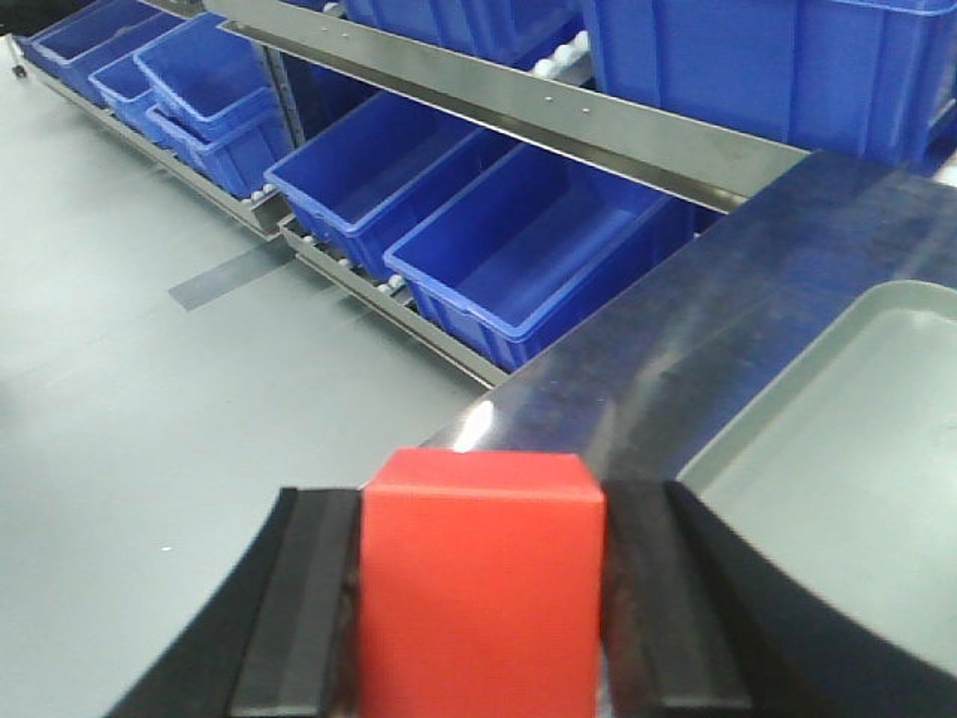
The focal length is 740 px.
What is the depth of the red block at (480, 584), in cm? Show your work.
True span ≈ 3.2 cm
Endpoints: (361, 582), (599, 587)
Apparent span = √((599 - 361)² + (587 - 582)²) = 238 px
Depth = focal length × true span / apparent span = 740 × 3.2 / 238 = 9.9 cm
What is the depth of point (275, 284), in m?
1.87
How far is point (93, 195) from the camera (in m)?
2.37
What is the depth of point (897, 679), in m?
0.07
